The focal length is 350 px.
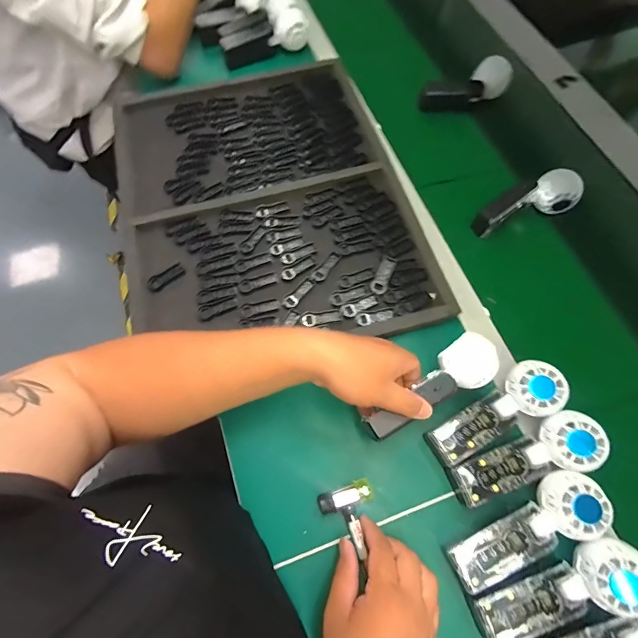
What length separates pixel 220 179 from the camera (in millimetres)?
564

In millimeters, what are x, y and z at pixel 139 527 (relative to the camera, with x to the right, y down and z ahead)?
(-120, 139, 232)

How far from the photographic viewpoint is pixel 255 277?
0.501 meters

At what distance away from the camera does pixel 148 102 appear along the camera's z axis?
622 millimetres

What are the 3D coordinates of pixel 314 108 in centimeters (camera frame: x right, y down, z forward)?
(-0.8, -38.4, 63.4)

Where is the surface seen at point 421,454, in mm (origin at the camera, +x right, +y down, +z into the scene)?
(123, 164, 420)

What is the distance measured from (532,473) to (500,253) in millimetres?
353

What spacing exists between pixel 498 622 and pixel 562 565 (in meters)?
0.087

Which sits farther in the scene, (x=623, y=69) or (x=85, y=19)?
(x=623, y=69)

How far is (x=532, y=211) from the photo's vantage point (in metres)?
0.570

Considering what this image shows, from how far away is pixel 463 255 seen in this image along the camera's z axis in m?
0.611

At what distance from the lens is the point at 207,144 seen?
1.974 feet

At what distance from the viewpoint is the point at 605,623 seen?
33.6 centimetres

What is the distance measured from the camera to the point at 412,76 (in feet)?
2.400

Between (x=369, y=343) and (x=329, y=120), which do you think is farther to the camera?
(x=329, y=120)

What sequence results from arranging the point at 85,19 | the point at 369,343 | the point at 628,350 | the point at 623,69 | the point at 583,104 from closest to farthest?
1. the point at 369,343
2. the point at 628,350
3. the point at 85,19
4. the point at 583,104
5. the point at 623,69

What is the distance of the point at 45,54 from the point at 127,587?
861 mm

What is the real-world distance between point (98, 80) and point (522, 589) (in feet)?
3.403

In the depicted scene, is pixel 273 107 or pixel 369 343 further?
pixel 273 107

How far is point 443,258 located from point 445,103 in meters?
0.325

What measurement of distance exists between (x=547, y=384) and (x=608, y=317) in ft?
0.605

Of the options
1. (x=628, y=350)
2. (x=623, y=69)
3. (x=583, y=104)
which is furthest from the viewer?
(x=623, y=69)

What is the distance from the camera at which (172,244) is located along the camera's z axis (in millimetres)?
522
